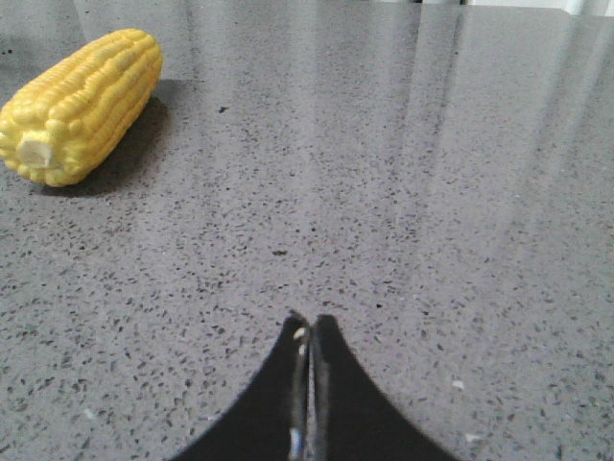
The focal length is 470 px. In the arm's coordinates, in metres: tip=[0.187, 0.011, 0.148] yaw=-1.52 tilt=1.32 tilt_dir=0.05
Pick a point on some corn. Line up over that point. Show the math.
Corn: pixel (69, 117)
Going straight down, the gripper lands at: (313, 440)
Error right in the picture ~ -0.110 m
Error up in the picture ~ 0.129 m
Picture right, in the arm's axes = (cos(yaw), sin(yaw)) = (cos(-1.52), sin(-1.52)) = (0.051, -0.999)
Picture up, in the arm's axes = (-sin(yaw), cos(yaw)) = (0.999, 0.051)
Move = error right * picture right + error up * picture up = -0.110 * (0.051, -0.999) + 0.129 * (0.999, 0.051) = (0.123, 0.116) m
New position = tip + move = (0.187, 0.011) + (0.123, 0.116) = (0.310, 0.127) m
Distance to move = sqrt(0.123**2 + 0.116**2) = 0.169 m
Lined up to begin with (within 0.02 m)? 0.169 >= 0.02, so no
